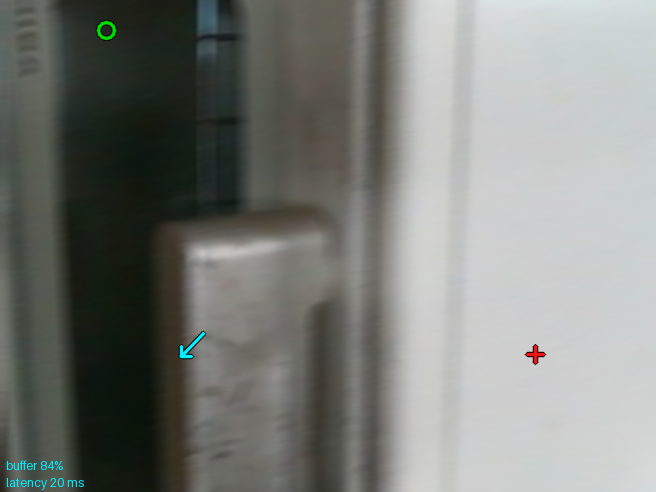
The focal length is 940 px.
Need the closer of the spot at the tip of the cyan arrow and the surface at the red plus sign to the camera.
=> The spot at the tip of the cyan arrow.
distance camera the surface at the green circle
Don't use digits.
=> Two hundred twenty-six millimetres.
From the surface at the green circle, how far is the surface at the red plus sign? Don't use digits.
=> One hundred twenty-seven millimetres.
